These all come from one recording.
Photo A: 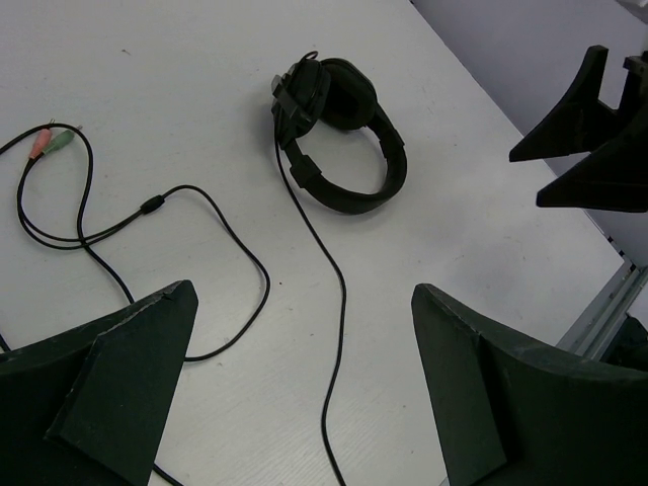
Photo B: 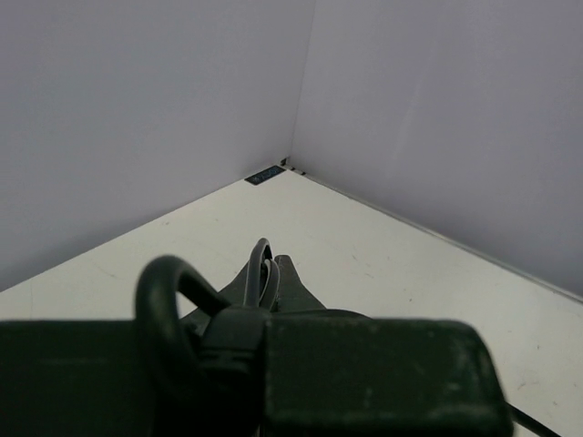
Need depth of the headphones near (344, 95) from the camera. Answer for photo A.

Looks like 462 mm.

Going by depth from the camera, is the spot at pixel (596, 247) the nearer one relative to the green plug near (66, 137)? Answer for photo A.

Nope

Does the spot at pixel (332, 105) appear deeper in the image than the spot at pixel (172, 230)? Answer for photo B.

Yep

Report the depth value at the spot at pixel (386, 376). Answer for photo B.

The spot at pixel (386, 376) sits about 31 mm away.

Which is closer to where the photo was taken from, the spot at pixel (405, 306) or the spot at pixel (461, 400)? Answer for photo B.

Pretty sure it's the spot at pixel (461, 400).

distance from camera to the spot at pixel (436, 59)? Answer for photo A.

About 714 mm.

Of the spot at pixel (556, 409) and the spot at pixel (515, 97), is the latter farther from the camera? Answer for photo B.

Yep

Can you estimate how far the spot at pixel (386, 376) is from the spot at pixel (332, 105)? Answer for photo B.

It comes to 778 mm.

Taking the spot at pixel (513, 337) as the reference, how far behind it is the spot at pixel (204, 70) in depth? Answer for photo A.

Something like 369 mm.

